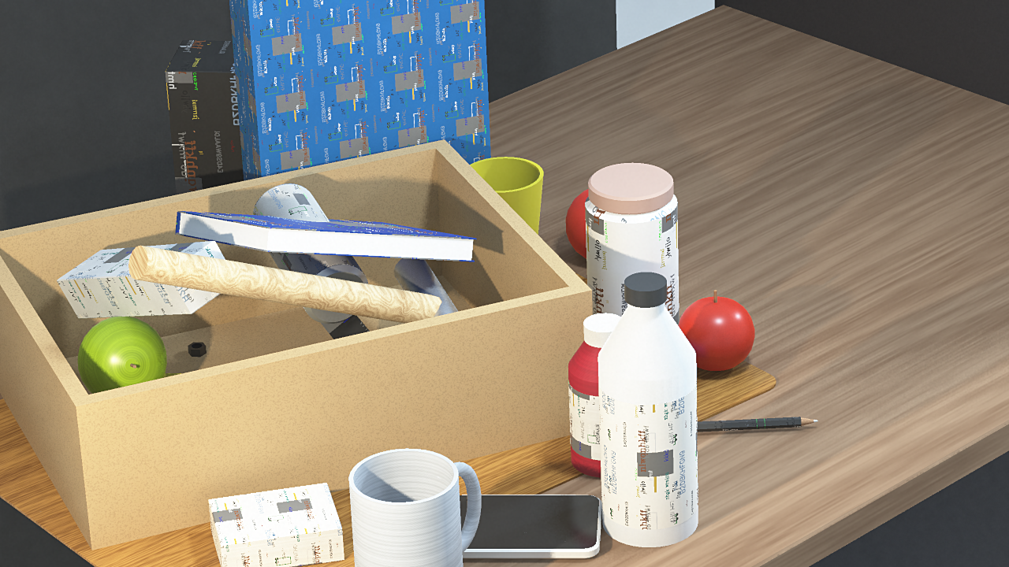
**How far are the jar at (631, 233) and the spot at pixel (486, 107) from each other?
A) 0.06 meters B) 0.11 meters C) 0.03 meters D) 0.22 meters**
D)

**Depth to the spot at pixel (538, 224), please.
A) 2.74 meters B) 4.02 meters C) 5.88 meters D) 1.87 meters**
A)

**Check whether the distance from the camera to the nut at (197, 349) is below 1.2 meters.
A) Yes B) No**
B)

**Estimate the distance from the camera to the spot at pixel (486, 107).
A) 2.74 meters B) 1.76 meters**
A)

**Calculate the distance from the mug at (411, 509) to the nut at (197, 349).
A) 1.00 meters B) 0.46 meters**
B)

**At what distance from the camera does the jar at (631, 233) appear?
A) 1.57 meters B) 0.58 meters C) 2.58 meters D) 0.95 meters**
C)

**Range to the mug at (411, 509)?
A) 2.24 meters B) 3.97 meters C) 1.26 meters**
A)

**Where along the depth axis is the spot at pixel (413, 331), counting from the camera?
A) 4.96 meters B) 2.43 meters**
B)

